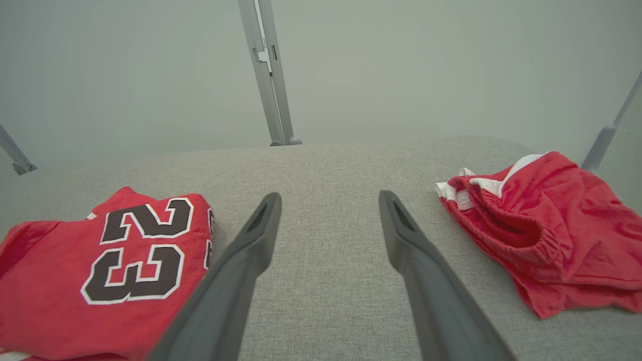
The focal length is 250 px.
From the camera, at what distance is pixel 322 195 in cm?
30.9

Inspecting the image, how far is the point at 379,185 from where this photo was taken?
0.318 m

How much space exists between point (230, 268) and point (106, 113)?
98.5 centimetres

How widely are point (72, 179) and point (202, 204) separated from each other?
38.9cm

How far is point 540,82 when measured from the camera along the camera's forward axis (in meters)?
0.634

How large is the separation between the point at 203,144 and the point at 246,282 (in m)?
0.830

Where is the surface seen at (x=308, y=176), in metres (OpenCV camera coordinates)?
(-0.016, -0.003, 0.352)

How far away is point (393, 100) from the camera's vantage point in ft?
2.276

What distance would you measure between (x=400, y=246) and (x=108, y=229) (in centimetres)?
25.3

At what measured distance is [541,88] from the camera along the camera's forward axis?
64.4 cm

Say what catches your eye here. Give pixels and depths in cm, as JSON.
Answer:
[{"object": "shorts", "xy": [541, 226], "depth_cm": 16.7}, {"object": "jersey", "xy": [96, 266], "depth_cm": 19.8}]

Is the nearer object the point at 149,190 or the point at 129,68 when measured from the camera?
the point at 149,190

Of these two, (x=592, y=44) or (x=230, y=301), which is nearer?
(x=230, y=301)

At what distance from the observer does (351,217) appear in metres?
0.274

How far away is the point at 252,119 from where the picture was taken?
0.748 m

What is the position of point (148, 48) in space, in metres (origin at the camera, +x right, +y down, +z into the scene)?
(-0.463, -0.354, 0.653)

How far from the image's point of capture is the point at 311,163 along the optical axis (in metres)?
0.385

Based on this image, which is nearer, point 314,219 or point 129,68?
point 314,219
